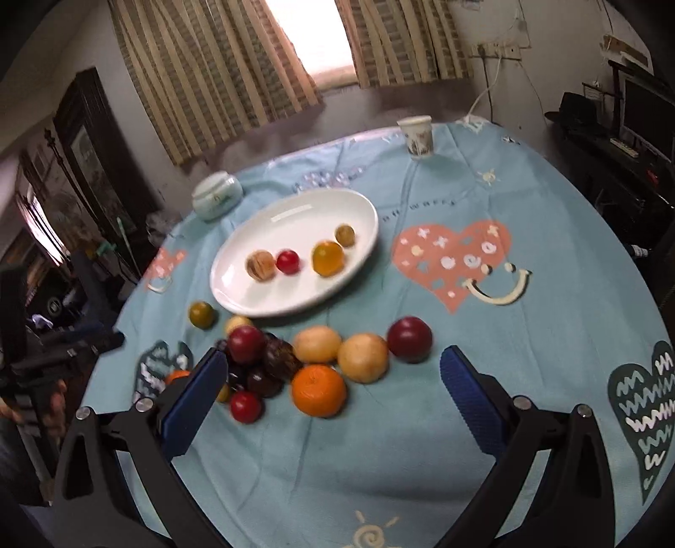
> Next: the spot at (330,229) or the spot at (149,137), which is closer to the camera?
spot at (330,229)
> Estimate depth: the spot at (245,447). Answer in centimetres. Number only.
19.8
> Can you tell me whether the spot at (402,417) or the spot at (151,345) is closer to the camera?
spot at (402,417)
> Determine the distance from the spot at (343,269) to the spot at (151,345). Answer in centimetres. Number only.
33.9
